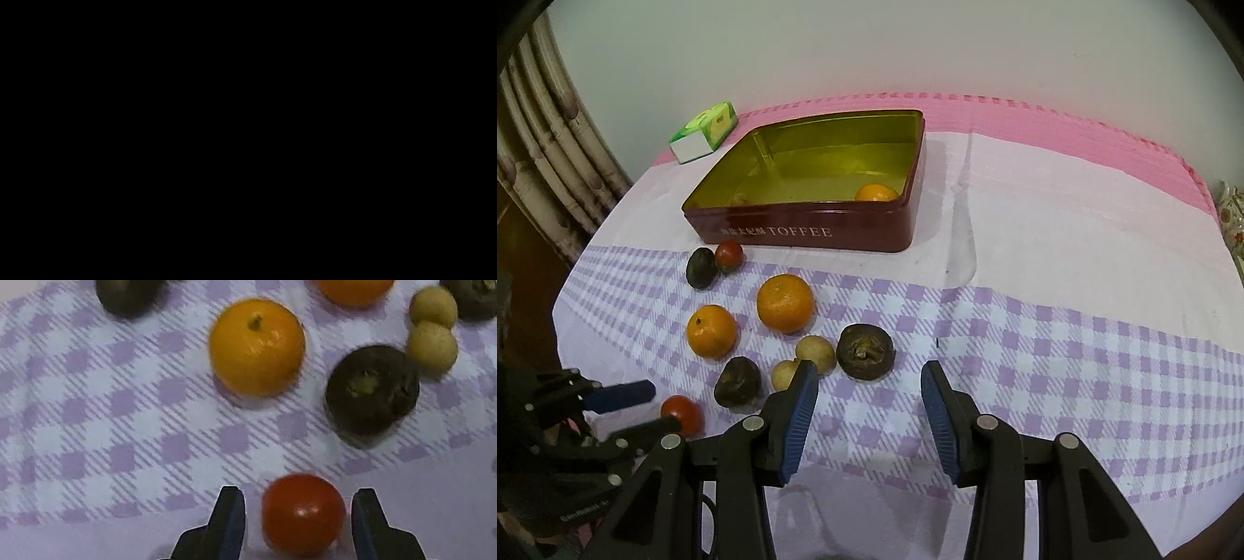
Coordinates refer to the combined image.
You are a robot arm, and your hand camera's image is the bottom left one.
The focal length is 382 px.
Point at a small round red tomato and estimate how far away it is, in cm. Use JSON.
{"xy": [304, 514], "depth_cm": 12.5}
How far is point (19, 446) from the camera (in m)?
0.152
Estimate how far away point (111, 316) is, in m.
0.181
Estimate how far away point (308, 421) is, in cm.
16.5
